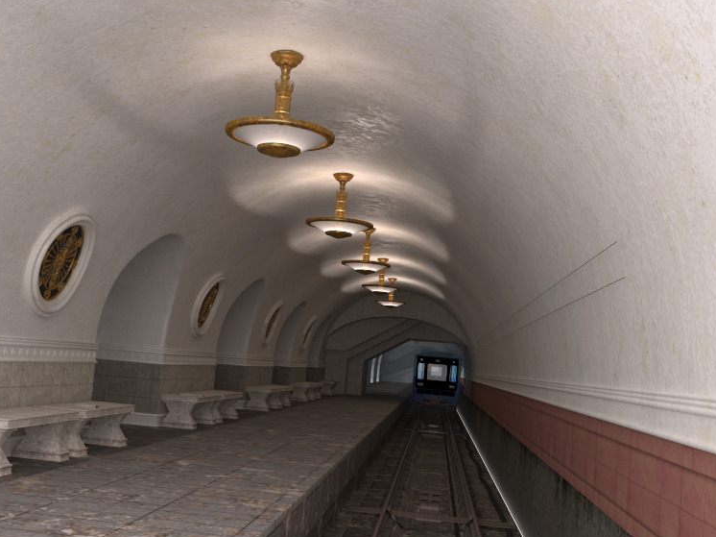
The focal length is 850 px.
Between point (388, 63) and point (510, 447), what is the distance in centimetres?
967

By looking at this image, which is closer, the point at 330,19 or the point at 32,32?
the point at 32,32

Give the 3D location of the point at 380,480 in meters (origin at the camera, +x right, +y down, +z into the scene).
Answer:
(0.44, 4.20, 16.82)

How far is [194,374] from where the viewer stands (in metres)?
15.1

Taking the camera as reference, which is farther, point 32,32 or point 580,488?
point 580,488

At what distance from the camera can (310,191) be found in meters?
13.7

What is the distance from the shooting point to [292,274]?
19.8 m

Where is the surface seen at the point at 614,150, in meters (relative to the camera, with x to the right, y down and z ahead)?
(1.49, -0.68, 5.05)

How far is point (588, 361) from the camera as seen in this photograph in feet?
24.3

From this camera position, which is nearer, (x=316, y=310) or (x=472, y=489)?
(x=472, y=489)

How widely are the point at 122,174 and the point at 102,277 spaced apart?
1.68m

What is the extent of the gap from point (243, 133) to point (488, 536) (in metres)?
7.26

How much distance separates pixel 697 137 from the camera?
12.6 ft

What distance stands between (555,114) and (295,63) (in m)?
2.92

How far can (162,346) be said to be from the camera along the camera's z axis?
1331 centimetres

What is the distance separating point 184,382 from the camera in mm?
14541

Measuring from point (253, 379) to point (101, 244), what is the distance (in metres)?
10.7

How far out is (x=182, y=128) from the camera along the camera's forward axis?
9198mm

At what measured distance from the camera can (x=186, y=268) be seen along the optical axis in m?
13.2

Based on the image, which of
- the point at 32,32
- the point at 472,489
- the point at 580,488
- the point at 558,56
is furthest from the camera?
the point at 472,489

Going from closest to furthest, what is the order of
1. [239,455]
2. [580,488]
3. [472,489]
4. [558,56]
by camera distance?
1. [558,56]
2. [580,488]
3. [239,455]
4. [472,489]

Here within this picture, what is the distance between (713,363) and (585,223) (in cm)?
248

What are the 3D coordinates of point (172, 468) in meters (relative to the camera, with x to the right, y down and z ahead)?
(-1.94, 2.08, 8.74)
